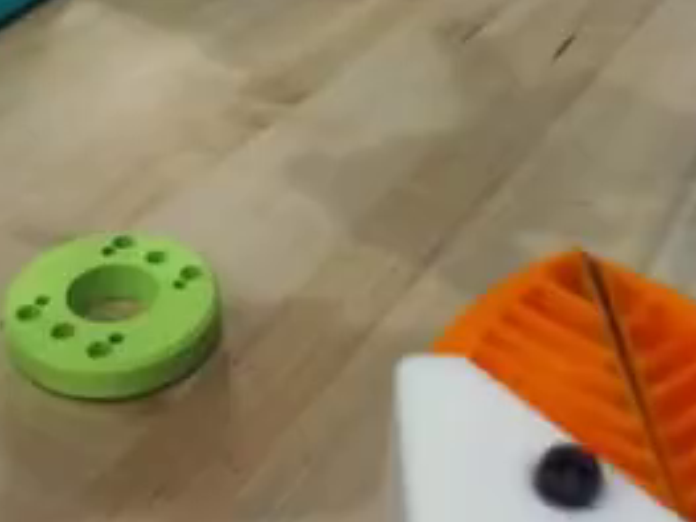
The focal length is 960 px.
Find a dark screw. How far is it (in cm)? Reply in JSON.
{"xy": [567, 467], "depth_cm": 11.4}
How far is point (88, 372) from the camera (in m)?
0.370
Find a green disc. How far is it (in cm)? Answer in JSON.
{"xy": [109, 311], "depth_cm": 42.1}
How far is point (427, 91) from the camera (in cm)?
60.2
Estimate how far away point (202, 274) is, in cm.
41.7
